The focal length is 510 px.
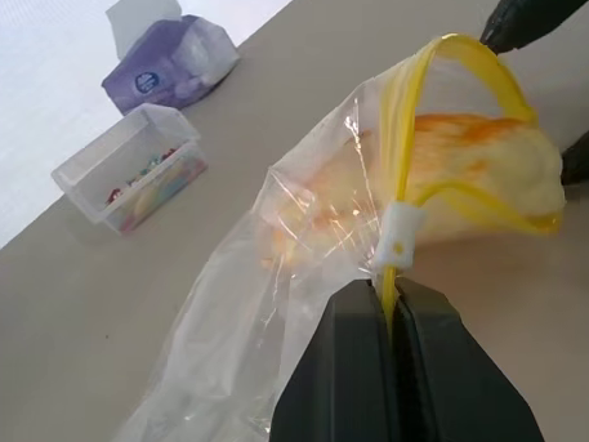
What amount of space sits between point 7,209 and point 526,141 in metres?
0.774

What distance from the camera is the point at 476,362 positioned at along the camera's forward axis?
2.64 inches

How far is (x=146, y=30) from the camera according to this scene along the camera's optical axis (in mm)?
615

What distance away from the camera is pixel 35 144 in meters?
0.768

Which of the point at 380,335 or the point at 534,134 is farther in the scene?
the point at 534,134

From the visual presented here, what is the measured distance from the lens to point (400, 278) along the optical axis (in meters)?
0.090

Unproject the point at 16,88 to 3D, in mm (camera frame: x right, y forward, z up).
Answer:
(-385, 745, 184)

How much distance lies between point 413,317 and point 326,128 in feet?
0.329

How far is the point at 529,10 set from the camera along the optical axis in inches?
7.34

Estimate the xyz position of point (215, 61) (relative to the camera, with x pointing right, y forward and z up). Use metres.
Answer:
(-0.090, 0.612, 0.185)

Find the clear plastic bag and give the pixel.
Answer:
(249,366)

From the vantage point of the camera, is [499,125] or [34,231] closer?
[499,125]

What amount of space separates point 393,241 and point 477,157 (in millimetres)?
66

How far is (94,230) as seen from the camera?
0.452 m

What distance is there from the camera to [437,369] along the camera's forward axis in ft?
0.216

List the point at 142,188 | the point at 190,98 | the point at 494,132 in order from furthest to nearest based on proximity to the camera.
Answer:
the point at 190,98 → the point at 142,188 → the point at 494,132

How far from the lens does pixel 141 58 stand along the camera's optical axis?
60.6 centimetres

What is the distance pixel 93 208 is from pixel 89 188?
4.7 cm
